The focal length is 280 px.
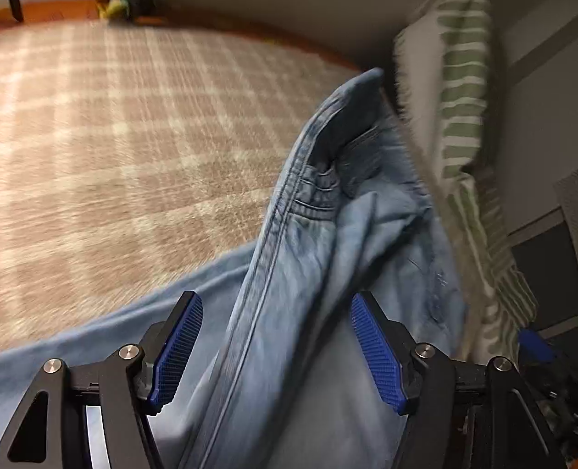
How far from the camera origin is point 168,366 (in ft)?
0.23

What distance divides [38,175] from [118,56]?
0.14 meters

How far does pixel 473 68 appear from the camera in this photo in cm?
40.2

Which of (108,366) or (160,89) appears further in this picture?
(160,89)

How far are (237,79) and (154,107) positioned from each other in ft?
0.34

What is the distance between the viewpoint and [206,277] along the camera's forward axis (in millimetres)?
164

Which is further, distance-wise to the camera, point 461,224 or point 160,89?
point 461,224

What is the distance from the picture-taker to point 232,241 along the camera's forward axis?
0.615ft

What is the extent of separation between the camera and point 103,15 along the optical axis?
0.588 feet

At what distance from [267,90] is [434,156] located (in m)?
0.40

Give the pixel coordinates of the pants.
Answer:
(306,284)

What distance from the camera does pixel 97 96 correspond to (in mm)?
159

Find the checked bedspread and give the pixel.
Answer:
(76, 136)

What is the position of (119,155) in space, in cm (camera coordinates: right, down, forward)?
(-11.3, -5.2, 15.9)

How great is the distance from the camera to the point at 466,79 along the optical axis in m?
0.42

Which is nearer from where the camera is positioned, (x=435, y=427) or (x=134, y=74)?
(x=435, y=427)

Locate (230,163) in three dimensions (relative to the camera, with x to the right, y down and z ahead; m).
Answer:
(-0.045, -0.055, 0.212)

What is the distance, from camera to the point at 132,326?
0.13 meters

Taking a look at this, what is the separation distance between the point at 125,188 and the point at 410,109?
1.769 feet
